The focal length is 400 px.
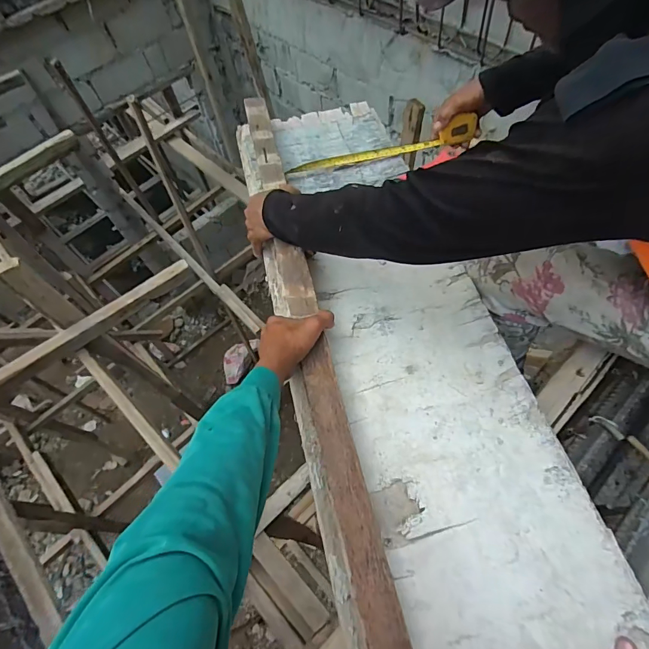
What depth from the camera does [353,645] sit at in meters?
0.461

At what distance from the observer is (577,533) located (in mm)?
467

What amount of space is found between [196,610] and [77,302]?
2458 mm

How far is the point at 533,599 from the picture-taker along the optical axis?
44.6cm

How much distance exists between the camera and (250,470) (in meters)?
0.348

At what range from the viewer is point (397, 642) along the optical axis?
40.2 centimetres

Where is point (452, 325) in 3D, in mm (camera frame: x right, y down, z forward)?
(198, 2, 620)

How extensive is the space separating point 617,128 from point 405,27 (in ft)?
6.402

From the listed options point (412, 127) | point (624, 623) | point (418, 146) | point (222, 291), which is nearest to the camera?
point (624, 623)

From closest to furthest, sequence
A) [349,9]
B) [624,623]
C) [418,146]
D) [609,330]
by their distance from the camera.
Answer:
1. [624,623]
2. [609,330]
3. [418,146]
4. [349,9]

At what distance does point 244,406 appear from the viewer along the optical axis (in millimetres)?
396

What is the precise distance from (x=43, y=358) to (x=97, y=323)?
183mm

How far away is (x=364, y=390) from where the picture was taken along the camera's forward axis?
0.583 metres

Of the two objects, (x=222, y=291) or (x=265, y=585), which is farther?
(x=222, y=291)

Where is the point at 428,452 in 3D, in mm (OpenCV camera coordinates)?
(139, 170, 533)

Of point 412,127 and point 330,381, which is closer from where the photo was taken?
point 330,381

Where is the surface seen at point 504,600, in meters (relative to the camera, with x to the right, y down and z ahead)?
(0.201, 0.309, 0.448)

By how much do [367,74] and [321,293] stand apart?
199.8 centimetres

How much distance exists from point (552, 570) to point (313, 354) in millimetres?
378

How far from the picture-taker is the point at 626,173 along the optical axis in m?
0.313

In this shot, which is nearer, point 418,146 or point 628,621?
point 628,621

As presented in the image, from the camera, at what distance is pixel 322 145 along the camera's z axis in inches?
34.89

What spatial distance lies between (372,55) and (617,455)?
82.66 inches
